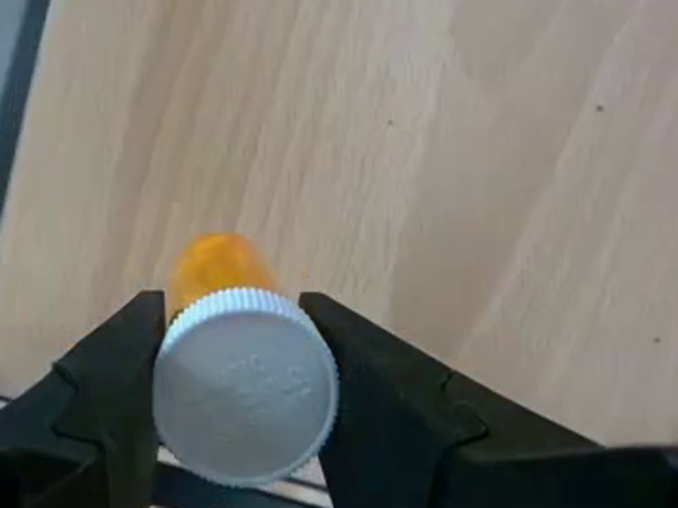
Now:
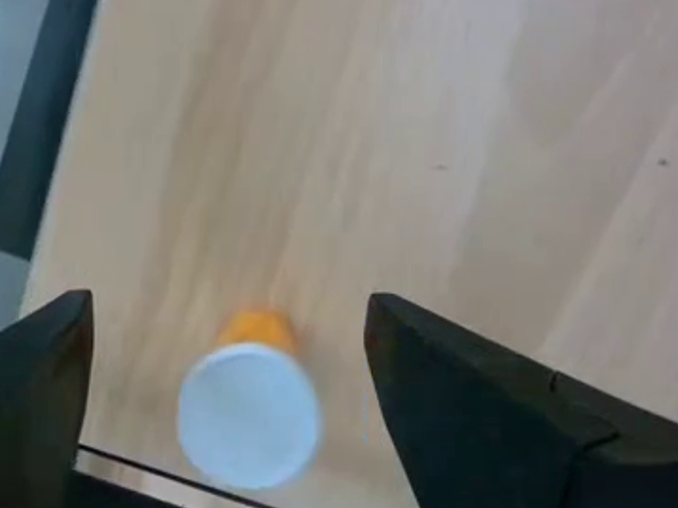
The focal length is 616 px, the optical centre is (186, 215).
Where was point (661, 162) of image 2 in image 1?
[598, 108]
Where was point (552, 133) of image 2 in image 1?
[494, 85]
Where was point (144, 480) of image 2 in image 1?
hidden
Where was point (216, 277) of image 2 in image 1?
[179, 238]
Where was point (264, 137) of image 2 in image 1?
[219, 100]
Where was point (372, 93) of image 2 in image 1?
[321, 54]
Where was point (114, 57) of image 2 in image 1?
[74, 30]
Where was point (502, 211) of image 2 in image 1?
[451, 161]
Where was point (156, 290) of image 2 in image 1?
[121, 254]
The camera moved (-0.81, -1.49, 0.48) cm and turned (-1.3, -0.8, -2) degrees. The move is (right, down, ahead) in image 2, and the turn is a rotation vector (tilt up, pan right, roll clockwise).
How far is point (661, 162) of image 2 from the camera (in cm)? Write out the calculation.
Same point in image 1: (598, 108)
Lens distortion: too large to triangulate
Depth ≈ 15.5 cm
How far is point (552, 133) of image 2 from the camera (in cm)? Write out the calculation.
Same point in image 1: (494, 85)
Lens distortion: small
Without the rotation = (494, 85) rotated by (1.3, 0.8, 2) degrees = (511, 80)
Disparity in y = 80 − 133 = -53 px
Pixels from centre = 80 − 215 = -135 px
Depth = (focal length × move down − pixels from centre × move ahead) ÷ disparity = (616 × (-1.49) − (-135) × 0.48) ÷ (-53) = (-917.84 − (-64.8)) ÷ (-53) = -853.04 ÷ (-53) = 16.1 cm
